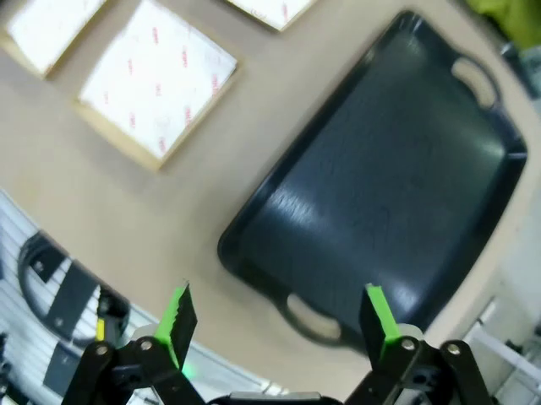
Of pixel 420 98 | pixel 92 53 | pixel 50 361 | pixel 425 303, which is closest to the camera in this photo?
pixel 92 53

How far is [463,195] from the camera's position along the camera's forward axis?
1.169 ft

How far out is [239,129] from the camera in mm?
314

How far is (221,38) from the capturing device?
0.298 metres

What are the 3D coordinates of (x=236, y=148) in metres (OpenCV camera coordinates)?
(-0.037, -0.063, 0.316)

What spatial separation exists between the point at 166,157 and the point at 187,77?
9.0cm

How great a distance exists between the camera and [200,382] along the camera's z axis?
496 millimetres

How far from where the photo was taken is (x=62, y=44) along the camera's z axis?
27.1 centimetres

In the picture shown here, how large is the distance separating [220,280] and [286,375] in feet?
0.528

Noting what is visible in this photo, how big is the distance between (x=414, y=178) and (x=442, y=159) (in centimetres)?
5.2

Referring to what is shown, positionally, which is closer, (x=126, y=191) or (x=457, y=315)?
(x=126, y=191)

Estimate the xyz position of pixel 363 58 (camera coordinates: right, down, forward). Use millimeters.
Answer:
(107, -174, 314)

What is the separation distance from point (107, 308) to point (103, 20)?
1.396ft

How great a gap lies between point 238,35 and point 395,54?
18.9 centimetres

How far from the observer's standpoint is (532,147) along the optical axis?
14.81 inches

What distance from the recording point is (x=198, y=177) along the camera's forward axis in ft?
1.033

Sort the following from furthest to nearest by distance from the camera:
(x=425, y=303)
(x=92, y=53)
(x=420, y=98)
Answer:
(x=425, y=303) → (x=420, y=98) → (x=92, y=53)

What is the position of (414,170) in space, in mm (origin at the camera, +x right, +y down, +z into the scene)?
(173, -47, 340)

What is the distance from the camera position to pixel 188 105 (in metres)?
0.303

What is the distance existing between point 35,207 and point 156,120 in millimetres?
187

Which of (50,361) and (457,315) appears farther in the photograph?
(50,361)

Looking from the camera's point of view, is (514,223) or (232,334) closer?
(232,334)

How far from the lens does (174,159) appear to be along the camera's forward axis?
0.309 meters
